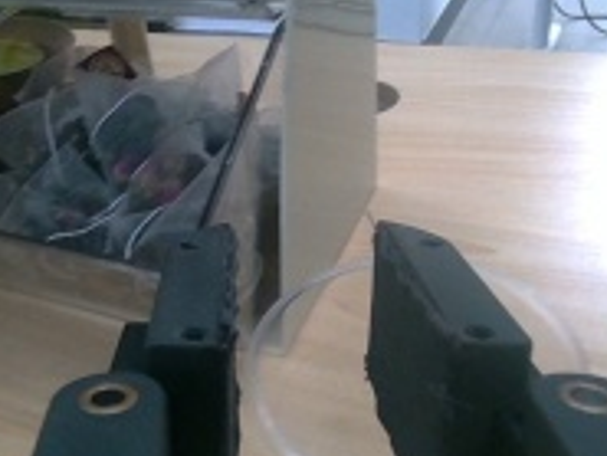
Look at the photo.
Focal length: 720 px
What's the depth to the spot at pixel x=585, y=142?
15.4in
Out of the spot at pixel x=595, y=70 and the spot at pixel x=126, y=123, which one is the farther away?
The spot at pixel x=595, y=70
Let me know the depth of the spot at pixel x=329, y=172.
11.4in
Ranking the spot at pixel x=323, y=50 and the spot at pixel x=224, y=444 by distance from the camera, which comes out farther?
The spot at pixel x=323, y=50
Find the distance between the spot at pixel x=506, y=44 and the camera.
78.7in
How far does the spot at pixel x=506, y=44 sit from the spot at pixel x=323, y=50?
73.7in
